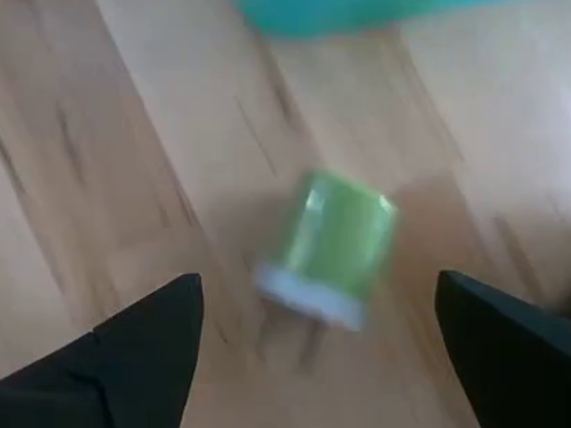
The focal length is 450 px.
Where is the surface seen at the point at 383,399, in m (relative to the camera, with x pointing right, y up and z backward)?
(0.030, -0.058, -0.139)

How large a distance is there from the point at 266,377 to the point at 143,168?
74 mm

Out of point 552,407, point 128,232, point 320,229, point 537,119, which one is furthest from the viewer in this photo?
point 537,119

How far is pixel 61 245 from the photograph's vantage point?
131 millimetres

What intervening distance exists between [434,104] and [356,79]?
2.8 centimetres

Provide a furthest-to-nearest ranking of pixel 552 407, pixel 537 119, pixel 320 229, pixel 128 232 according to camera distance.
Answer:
pixel 537 119 > pixel 128 232 > pixel 320 229 > pixel 552 407

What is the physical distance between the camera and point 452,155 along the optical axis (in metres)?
0.152

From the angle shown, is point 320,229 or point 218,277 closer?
point 320,229

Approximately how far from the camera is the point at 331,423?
13.6 centimetres

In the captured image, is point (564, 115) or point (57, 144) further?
point (564, 115)

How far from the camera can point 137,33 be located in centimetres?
14.2

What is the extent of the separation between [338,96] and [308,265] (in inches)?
2.58

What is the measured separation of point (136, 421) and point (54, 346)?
0.240 ft

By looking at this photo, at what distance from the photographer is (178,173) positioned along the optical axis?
0.139 metres

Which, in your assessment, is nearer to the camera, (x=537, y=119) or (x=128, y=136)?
(x=128, y=136)

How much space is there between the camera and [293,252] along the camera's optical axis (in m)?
0.112

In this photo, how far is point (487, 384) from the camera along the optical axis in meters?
0.085

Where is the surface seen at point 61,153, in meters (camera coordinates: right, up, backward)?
(-0.067, 0.018, -0.134)

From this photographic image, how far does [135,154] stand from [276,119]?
45mm

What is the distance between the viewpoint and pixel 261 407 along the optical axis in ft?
0.439

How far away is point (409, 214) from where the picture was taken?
0.483ft

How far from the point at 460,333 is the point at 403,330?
0.050m

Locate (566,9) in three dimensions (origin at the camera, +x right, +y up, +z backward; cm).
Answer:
(10.4, 7.6, -16.5)
